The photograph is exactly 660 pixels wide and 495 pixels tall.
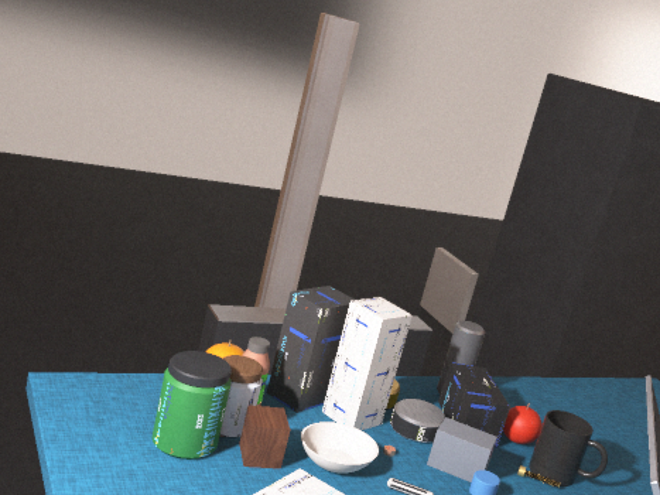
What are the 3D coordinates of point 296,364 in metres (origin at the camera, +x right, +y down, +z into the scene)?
(-0.050, 0.177, 1.290)

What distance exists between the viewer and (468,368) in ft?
4.627

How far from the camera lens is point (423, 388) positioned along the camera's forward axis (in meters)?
1.481

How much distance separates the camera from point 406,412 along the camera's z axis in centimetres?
129.9

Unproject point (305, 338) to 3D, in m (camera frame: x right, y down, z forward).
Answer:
(-0.035, 0.137, 1.273)

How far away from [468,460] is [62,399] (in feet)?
1.865

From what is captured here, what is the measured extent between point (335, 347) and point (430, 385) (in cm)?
27.3

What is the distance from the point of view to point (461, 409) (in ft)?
4.351

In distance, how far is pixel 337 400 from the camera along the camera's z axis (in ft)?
4.239

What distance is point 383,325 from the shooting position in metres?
1.225

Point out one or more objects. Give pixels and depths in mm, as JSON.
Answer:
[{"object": "box", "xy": [366, 362], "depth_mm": 1244}, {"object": "bowl", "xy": [338, 447], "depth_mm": 1213}, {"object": "block", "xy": [264, 437], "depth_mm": 1120}]

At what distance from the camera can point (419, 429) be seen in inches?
50.27

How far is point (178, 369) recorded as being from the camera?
1.089 metres

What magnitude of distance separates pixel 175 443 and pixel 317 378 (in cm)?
26.9
